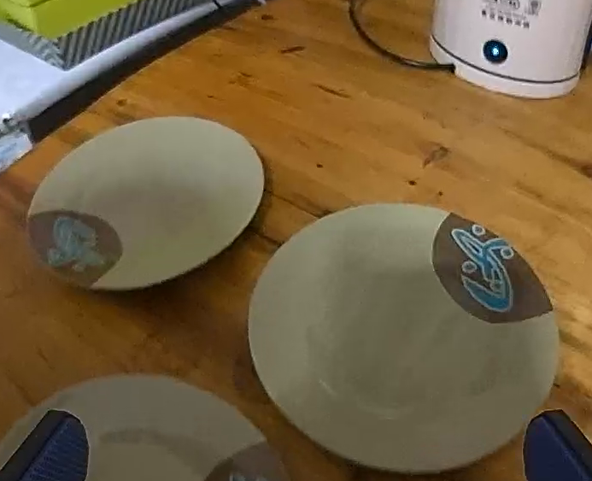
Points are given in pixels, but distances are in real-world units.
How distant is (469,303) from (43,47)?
1.510ft

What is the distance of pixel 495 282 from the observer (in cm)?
25.8

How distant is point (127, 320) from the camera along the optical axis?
10.61 inches

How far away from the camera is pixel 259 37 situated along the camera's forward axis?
0.474 metres

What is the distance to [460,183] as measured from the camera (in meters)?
0.328

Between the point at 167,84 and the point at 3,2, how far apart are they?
10.69 inches

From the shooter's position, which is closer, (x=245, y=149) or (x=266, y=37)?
(x=245, y=149)

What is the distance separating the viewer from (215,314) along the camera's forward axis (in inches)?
10.65

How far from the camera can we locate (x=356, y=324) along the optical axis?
0.835 ft

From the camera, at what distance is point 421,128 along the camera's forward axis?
14.53 inches

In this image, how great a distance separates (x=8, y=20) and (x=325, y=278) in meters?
0.505

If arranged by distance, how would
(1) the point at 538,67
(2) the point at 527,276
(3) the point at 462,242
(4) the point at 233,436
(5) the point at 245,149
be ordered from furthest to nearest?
(1) the point at 538,67, (5) the point at 245,149, (3) the point at 462,242, (2) the point at 527,276, (4) the point at 233,436

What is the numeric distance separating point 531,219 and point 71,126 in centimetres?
35.3

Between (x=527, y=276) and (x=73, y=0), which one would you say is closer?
(x=527, y=276)

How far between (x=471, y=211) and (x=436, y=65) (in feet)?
0.557

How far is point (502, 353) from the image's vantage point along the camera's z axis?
0.233 meters

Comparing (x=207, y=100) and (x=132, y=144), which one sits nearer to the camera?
(x=132, y=144)

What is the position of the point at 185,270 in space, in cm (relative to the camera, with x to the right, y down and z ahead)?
(-5.6, 1.5, 26.5)

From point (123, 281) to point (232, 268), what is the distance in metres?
0.061

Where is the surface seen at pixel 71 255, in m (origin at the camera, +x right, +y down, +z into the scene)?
(-0.128, 0.008, 0.281)

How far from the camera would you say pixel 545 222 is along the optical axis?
30.4 cm

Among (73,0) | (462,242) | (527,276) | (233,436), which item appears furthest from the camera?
(73,0)

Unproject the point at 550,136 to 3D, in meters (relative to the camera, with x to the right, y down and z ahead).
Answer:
(0.194, -0.081, 0.363)
